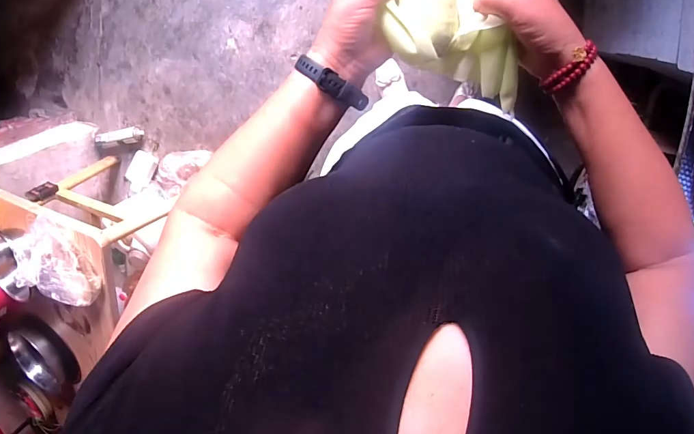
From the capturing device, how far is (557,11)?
0.286 m

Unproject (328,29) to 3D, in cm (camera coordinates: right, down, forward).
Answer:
(-1.1, -16.2, 33.9)

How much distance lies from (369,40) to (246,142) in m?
0.141

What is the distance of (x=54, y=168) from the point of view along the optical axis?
49.37 inches

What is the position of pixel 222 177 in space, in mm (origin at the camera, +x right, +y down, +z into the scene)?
(-105, -33, 341)

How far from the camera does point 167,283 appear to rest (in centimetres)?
27.3

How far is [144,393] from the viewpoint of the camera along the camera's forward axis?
177 millimetres

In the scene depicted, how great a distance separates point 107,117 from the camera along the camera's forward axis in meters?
1.466

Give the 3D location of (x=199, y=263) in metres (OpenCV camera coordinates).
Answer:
(-0.108, 0.036, 0.296)

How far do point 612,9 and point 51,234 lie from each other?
4.736 ft

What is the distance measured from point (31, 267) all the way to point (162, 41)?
3.070ft

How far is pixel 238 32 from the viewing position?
48.56 inches

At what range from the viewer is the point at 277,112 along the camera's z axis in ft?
1.145

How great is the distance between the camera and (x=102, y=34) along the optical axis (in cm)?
132.3

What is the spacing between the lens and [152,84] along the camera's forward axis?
1373 mm
